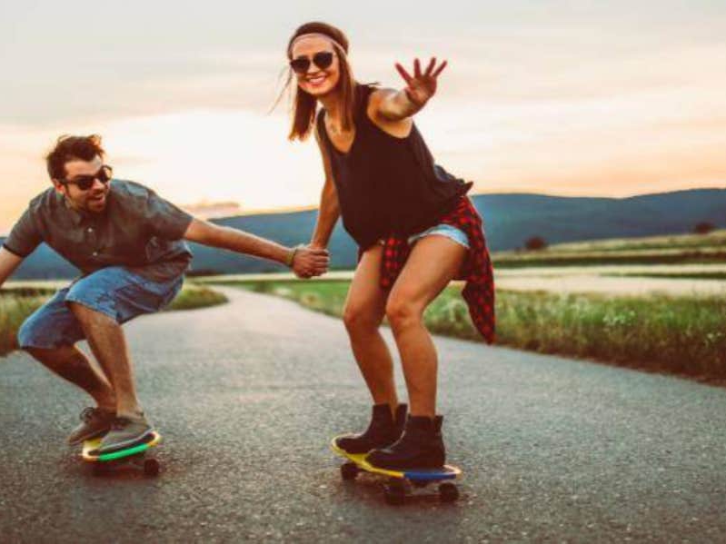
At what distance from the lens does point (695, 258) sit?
45358mm

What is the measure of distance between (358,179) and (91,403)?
374cm

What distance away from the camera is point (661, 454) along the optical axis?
16.4 feet

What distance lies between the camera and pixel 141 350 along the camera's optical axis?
1300cm

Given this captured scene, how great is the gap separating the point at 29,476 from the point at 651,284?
22.0m

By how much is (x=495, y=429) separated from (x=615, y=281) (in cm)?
2351

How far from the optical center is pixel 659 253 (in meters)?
52.7

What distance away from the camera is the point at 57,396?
24.5ft

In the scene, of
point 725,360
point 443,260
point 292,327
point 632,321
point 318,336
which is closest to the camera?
point 443,260

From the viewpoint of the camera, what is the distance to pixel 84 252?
486cm

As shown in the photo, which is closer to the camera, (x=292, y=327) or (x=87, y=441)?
(x=87, y=441)

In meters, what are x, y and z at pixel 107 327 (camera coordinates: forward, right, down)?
(4.70, -1.29, 0.28)

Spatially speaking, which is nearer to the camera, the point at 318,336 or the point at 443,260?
the point at 443,260

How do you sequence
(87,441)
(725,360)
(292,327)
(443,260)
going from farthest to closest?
(292,327)
(725,360)
(87,441)
(443,260)

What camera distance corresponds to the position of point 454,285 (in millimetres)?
30518

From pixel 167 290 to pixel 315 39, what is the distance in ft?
5.50

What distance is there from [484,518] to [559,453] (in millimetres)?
1473

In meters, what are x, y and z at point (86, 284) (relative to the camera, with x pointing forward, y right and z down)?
(4.75, -1.41, 0.06)

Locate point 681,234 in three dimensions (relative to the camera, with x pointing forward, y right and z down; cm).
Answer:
(6708, 2236, -262)

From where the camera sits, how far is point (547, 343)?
41.2 feet

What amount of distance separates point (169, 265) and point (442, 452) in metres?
1.93

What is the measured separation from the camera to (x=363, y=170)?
13.6 ft

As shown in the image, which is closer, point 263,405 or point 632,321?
point 263,405
